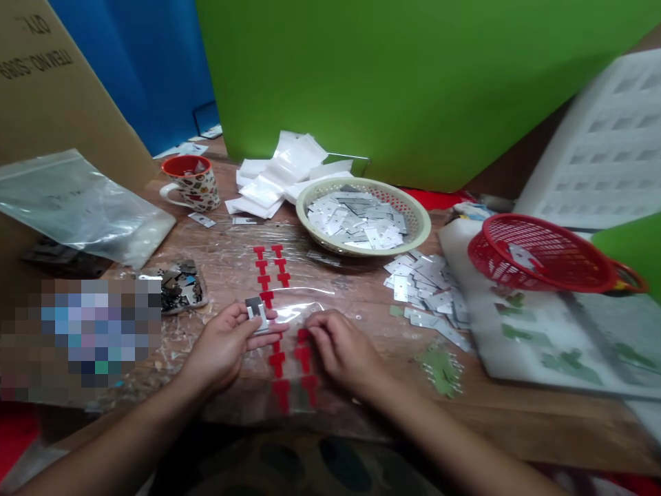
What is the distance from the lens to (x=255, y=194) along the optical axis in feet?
1.42

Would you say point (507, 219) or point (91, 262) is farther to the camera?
point (507, 219)

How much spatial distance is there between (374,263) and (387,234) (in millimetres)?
76

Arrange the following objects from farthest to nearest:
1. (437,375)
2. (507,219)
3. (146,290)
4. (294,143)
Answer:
1. (294,143)
2. (507,219)
3. (437,375)
4. (146,290)

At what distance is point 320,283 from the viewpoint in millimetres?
376

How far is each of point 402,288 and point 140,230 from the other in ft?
1.56

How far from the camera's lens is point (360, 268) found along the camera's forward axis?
416mm

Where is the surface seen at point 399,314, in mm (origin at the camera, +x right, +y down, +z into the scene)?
(108, 142, 377)

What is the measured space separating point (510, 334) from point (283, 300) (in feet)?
1.01

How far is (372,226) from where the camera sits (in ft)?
1.34

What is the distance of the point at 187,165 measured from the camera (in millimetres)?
343

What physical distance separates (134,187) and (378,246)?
1.811 feet

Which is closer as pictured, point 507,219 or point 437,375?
point 437,375

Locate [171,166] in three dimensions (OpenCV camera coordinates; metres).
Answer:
(-0.265, -0.183, 0.322)

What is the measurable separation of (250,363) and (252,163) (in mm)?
497

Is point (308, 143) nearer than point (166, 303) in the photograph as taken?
No

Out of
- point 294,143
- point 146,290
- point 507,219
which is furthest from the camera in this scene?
point 294,143

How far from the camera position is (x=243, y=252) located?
1.243 ft

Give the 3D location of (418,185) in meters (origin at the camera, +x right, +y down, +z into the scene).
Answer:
(0.215, -0.207, 0.590)

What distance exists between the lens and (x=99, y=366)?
241 mm

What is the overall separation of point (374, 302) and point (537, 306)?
0.745 ft

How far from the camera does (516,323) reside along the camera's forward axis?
343 mm

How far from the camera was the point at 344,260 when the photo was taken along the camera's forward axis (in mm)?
418
